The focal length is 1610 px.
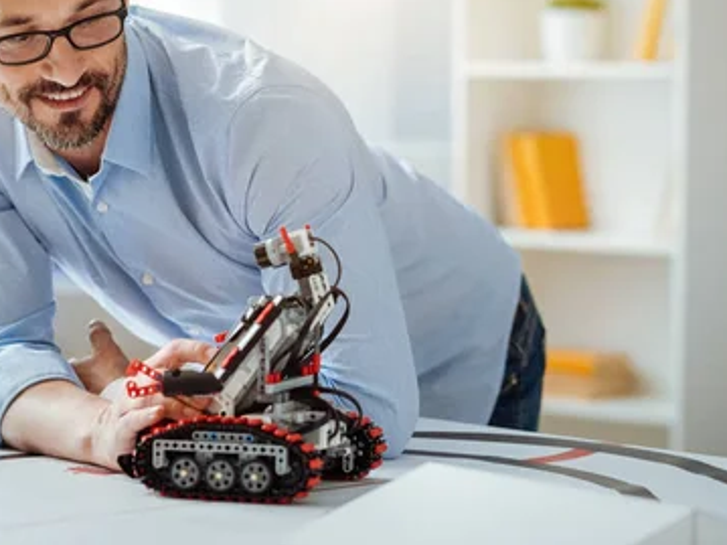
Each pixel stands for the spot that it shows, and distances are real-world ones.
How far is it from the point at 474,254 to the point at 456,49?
1974 mm

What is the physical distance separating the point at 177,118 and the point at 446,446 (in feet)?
1.51

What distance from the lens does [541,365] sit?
2274 millimetres

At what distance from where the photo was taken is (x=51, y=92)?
66.0 inches

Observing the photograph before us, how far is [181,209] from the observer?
1773mm

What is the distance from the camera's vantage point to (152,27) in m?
1.87

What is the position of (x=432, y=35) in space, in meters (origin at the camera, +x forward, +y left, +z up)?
(4.52, -0.19, 0.67)

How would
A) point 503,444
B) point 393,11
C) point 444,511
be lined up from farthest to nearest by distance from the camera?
1. point 393,11
2. point 503,444
3. point 444,511

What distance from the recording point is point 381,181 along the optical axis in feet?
6.54

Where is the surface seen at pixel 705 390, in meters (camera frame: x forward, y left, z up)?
(3.79, -0.80, -0.27)

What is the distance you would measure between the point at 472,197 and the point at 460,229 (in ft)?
6.43

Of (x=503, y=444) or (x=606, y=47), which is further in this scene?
(x=606, y=47)

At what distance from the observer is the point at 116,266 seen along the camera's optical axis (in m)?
1.90

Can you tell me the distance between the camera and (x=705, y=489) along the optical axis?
58.1 inches

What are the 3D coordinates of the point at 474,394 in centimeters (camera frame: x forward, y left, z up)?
(212, -15, -16)

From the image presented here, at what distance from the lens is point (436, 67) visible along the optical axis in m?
4.52

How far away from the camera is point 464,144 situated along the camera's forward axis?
4005 millimetres

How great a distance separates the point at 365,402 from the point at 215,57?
1.43 feet

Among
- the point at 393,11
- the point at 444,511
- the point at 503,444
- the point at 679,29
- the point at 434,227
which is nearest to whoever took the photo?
the point at 444,511

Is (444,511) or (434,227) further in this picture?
(434,227)

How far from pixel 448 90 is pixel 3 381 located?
290 cm

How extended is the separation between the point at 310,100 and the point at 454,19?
8.30 feet

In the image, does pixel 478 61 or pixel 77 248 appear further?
pixel 478 61
